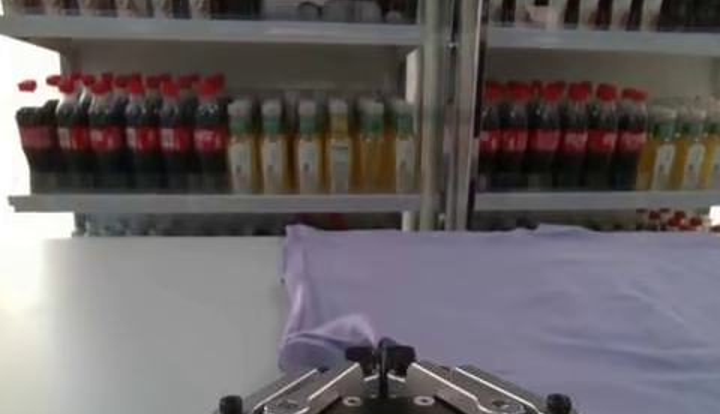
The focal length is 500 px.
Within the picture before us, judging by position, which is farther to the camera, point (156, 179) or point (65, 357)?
point (156, 179)

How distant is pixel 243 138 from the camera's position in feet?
3.53

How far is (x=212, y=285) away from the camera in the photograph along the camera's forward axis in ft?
1.45

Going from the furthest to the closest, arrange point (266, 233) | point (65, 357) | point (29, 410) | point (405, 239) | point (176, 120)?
point (266, 233) → point (176, 120) → point (405, 239) → point (65, 357) → point (29, 410)

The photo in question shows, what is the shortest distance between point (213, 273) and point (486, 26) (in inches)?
29.53

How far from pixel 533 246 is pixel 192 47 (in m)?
1.11

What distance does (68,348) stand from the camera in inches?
13.08

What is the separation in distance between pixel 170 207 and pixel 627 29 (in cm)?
110.2

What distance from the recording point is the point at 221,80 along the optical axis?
4.009ft

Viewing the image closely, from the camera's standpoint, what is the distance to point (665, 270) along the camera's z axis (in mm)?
507

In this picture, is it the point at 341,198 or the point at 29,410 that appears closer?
the point at 29,410

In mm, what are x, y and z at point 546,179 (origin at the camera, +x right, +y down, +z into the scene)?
(438, -64, 1177)

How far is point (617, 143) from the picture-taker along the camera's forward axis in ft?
3.88

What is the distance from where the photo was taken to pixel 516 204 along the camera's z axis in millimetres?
1149

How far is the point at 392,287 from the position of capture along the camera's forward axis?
1.475 ft

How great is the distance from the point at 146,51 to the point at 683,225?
1519 millimetres

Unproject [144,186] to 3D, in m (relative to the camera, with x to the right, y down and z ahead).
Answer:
(-0.472, -0.044, 1.074)

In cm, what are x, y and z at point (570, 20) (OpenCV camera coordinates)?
(47.4, -41.8, 114.3)

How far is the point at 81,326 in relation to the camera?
0.36 meters

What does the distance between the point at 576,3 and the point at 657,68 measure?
21.64 inches

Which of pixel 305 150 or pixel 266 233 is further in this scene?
pixel 266 233

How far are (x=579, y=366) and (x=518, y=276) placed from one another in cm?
15.5

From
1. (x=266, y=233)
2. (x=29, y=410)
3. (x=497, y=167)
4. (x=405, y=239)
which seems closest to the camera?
(x=29, y=410)
